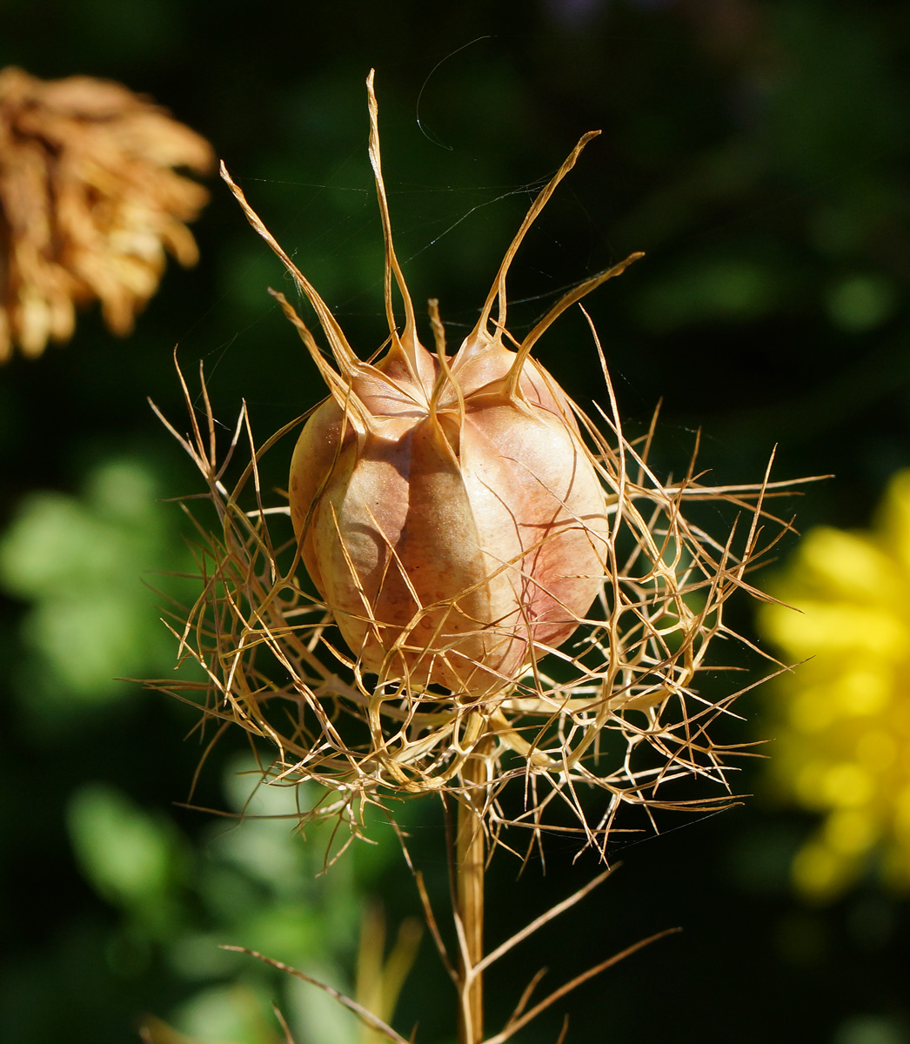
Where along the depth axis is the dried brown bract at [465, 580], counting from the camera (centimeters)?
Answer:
The camera is 10.6 centimeters from the dried brown bract at [465, 580].
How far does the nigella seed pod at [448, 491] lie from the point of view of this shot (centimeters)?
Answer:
Around 10.4 centimeters.
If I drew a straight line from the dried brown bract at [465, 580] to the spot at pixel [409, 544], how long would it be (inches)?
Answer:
About 0.2 inches apart.
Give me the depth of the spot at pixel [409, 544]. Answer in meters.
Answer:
Roughly 0.106 meters from the viewpoint.
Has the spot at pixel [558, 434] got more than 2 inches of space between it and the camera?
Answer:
yes
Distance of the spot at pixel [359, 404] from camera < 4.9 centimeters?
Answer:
no
